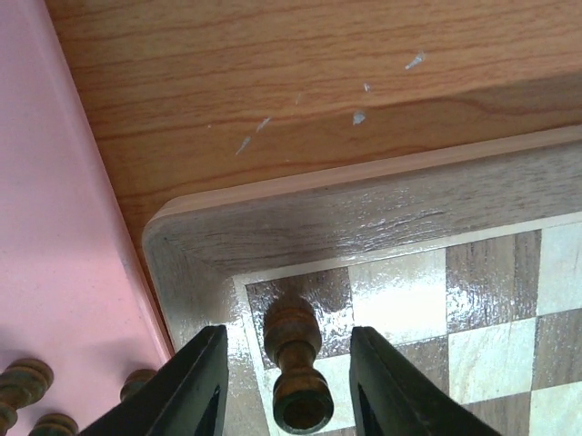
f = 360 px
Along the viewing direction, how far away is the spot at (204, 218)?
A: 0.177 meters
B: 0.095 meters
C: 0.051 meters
B
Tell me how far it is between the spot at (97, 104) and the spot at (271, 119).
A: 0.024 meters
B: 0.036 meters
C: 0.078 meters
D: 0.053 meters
D
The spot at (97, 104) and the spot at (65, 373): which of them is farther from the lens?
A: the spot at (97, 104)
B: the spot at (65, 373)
B
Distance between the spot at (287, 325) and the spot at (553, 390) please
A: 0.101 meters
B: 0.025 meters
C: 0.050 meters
A
